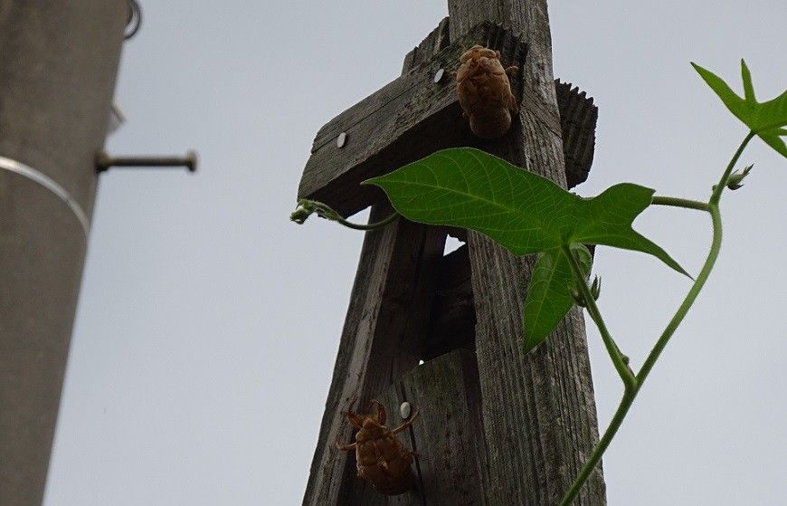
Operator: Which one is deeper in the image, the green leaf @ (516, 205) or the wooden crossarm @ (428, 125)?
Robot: the wooden crossarm
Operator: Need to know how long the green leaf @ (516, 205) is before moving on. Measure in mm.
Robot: 82 mm
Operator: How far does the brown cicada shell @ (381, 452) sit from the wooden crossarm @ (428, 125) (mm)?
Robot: 118 mm
